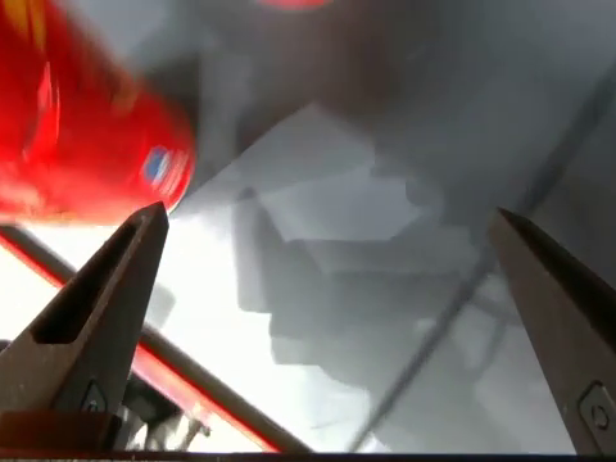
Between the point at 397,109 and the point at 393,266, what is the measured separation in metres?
0.08

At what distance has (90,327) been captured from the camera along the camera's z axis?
3.11 inches

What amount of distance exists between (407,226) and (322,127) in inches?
2.46

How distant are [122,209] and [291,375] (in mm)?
105

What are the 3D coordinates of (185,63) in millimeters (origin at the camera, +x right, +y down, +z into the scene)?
(-59, -81, 201)

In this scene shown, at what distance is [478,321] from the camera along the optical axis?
19.4 cm

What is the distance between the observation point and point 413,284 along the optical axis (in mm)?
196

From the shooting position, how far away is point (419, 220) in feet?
0.66

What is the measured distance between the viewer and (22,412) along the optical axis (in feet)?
0.20

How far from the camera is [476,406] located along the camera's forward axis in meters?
0.19

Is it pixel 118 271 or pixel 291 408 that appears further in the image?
pixel 291 408

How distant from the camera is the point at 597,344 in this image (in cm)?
7.9

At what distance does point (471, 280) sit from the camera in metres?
0.20

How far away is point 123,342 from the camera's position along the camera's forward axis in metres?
0.09

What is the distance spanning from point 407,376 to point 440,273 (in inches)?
1.93

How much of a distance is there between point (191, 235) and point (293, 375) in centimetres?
8.0

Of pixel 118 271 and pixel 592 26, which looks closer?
pixel 118 271

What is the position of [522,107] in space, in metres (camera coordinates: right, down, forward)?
(0.105, -0.060, 0.206)

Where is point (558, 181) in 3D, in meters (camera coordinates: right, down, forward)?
(0.119, -0.023, 0.202)

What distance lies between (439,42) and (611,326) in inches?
6.69
